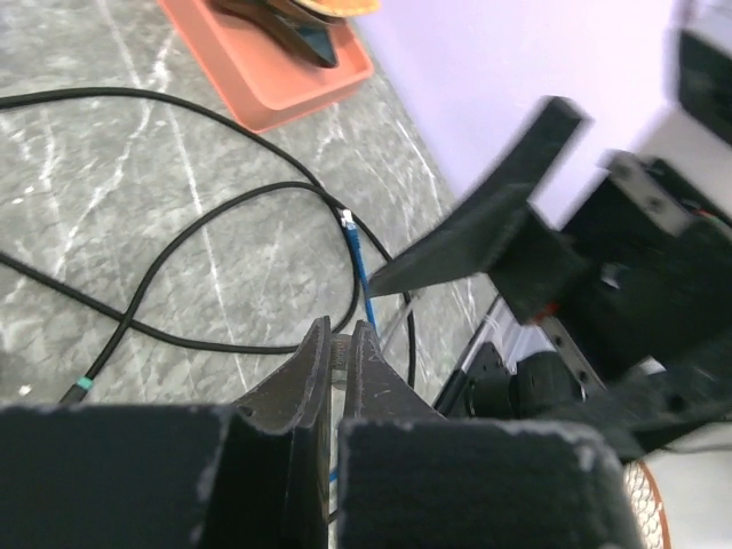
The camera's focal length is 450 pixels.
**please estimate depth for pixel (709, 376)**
0.143 m

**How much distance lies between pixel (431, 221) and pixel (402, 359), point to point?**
0.224 m

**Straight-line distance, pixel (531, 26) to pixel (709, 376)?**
0.590 m

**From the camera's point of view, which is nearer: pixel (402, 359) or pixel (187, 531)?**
Pixel (187, 531)

